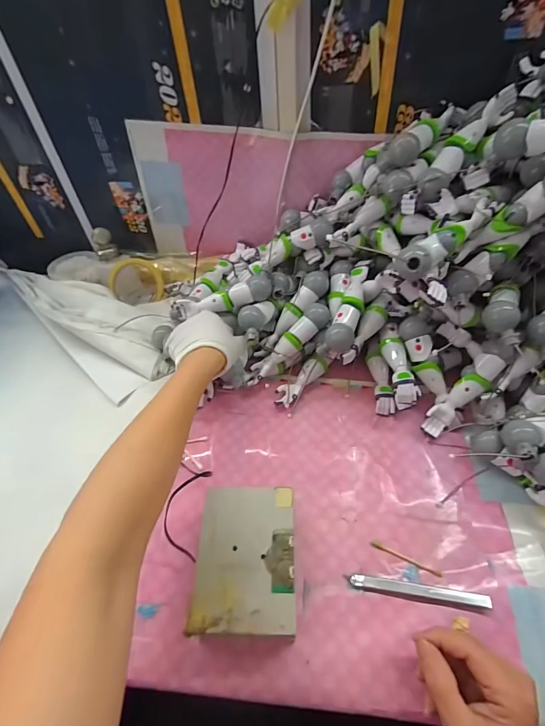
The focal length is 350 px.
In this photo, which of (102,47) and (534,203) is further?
(102,47)

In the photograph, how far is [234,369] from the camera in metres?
0.480

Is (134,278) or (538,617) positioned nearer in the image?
(538,617)

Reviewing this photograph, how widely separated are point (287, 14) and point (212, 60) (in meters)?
0.111

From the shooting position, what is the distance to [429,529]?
1.267 feet

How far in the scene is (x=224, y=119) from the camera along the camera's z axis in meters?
0.520

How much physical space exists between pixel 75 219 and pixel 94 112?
20.3 cm

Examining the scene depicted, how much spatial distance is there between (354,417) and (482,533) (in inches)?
7.42

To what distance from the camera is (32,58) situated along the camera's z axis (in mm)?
491

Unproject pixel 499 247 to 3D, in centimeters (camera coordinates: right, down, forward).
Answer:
(26.6, -13.6, 41.4)

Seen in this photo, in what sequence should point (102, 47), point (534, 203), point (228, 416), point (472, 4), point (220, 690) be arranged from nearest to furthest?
1. point (220, 690)
2. point (534, 203)
3. point (228, 416)
4. point (472, 4)
5. point (102, 47)

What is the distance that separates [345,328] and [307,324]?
0.193ft

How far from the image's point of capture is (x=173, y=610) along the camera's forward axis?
349mm

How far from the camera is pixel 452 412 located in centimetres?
44.1

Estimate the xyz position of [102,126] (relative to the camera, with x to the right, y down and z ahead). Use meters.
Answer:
(-0.260, -0.363, 0.541)

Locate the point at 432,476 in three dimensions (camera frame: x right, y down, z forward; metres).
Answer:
(0.193, 0.136, 0.424)

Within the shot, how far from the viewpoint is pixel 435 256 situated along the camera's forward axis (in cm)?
38.3

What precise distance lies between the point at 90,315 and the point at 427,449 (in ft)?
1.734

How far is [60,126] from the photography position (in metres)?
0.552

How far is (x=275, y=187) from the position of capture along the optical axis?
57.3 cm

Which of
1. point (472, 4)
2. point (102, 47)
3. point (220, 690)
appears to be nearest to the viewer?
point (220, 690)

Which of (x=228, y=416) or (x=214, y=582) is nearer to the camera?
(x=214, y=582)

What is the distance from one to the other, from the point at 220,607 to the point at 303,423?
0.233m
